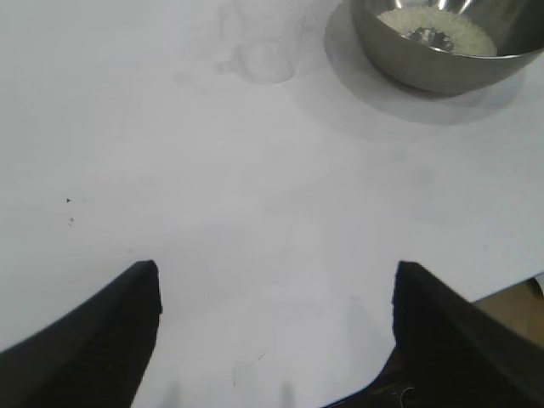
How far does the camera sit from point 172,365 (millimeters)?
316
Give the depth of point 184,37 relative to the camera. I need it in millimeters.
476
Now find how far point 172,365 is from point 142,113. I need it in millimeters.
234
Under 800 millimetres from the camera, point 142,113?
yes
